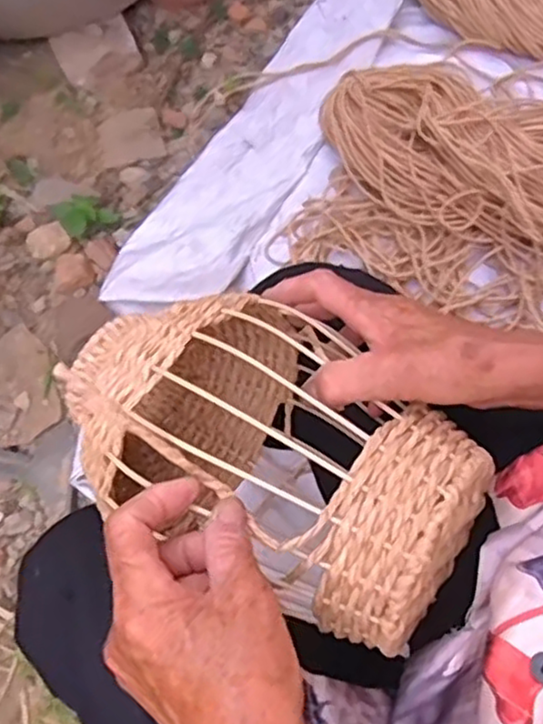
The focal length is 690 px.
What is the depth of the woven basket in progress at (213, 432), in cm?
40.2
